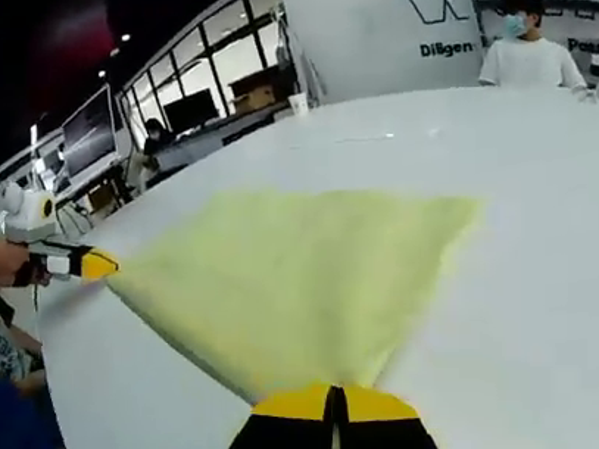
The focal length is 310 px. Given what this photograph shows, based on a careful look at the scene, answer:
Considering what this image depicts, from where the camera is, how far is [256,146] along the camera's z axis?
79.2 centimetres

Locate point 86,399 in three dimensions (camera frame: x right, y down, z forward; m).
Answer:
(-0.162, 0.125, 0.162)

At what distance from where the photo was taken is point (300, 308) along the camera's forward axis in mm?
181

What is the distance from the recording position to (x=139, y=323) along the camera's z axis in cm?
23.3

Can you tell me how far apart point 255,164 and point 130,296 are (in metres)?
0.390

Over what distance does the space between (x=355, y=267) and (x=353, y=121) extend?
0.589 m

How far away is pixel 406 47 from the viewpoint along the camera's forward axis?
230.6 centimetres

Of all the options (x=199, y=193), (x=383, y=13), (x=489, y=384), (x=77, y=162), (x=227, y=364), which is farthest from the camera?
(x=383, y=13)

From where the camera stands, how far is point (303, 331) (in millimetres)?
163

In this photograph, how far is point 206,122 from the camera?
10.241ft

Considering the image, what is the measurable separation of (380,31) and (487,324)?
287.9cm

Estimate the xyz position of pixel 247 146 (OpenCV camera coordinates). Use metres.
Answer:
(-0.147, -0.221, 0.855)

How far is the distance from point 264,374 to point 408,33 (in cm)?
288.5

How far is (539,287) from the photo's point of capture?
133 mm

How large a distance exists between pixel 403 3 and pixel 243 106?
1717 mm

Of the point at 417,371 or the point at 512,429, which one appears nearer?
the point at 512,429

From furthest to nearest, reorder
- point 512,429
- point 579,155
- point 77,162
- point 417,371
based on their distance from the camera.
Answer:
1. point 77,162
2. point 579,155
3. point 417,371
4. point 512,429

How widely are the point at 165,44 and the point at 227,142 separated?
3.514 metres

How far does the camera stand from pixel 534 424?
76mm

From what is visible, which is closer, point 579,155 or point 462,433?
point 462,433

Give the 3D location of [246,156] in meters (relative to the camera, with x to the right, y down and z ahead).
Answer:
(-0.125, -0.158, 0.709)

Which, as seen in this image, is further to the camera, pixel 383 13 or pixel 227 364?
pixel 383 13

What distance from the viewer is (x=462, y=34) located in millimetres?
1977
